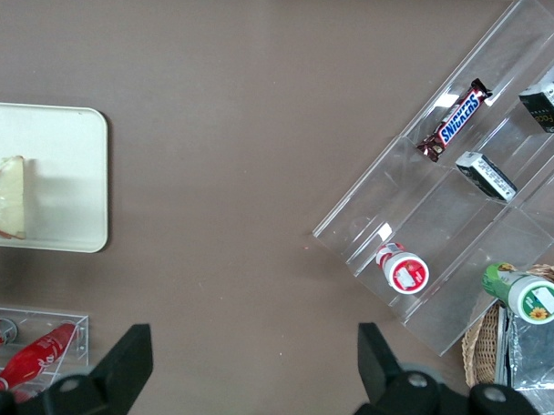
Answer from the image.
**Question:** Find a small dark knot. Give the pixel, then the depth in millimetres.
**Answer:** I can't spot any small dark knot.

**Question:** Distance of the point at (165, 350) from the lens?
**Answer:** Looks like 681 millimeters.

**Question:** Between the point at (113, 119) and the point at (48, 236), what's the distance?
**Answer:** 247 millimeters or so.

